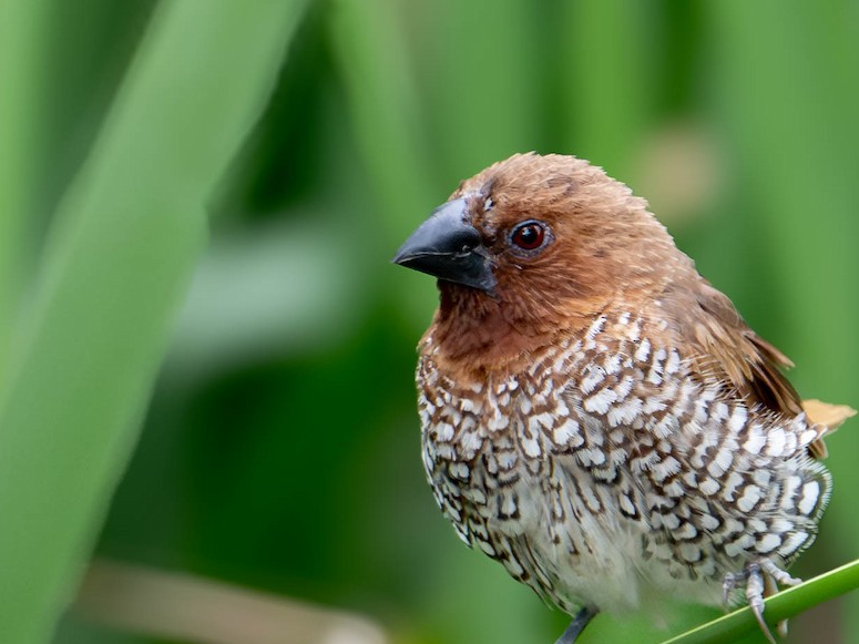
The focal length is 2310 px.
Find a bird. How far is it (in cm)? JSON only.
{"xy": [605, 409], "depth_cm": 26.6}
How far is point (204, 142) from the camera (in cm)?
22.5
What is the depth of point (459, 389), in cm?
27.1
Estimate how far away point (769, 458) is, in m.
0.274
